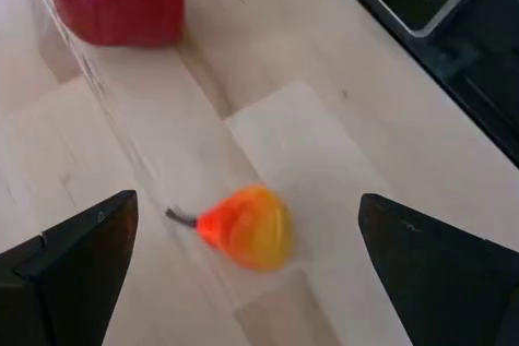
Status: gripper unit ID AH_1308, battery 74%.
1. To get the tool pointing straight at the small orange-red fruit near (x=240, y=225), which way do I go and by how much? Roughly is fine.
The move is 0.00 m left and 0.01 m down.
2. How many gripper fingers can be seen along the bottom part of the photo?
Two gripper fingers can be seen.
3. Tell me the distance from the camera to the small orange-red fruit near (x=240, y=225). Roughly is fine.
The camera is 0.12 m from the small orange-red fruit near (x=240, y=225).
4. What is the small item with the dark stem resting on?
It is resting on a pale wooden surface.
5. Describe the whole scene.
A small orange and yellow fruit-like object with a dark stem lies on a light wooden surface between two black gripper fingers. Part of a red object shows at the top left, and part of a black object with a silvery edge is at the top right. The picture is slightly blurry.
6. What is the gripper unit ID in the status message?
The gripper unit ID is AH_1308.
